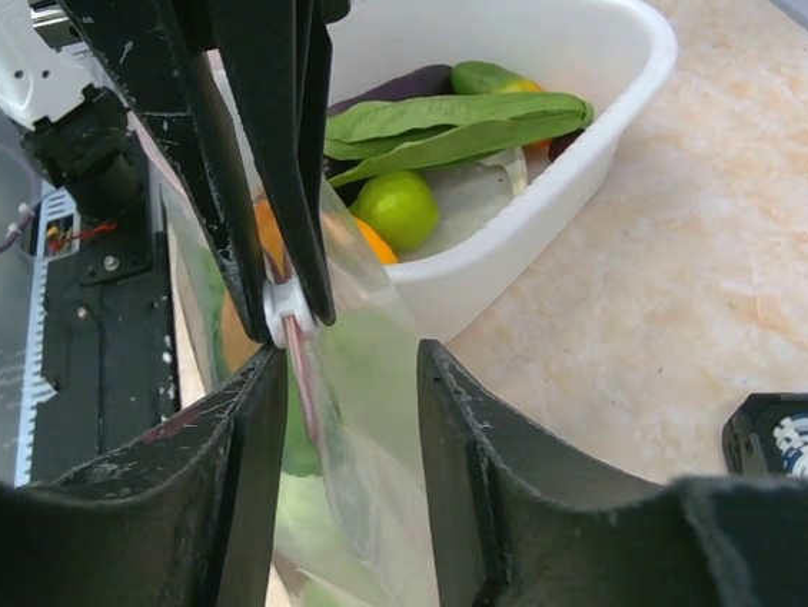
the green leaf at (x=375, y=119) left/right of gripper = right
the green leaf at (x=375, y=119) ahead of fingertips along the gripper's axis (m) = 0.35
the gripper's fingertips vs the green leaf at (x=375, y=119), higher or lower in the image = lower
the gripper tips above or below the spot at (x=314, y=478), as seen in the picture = above
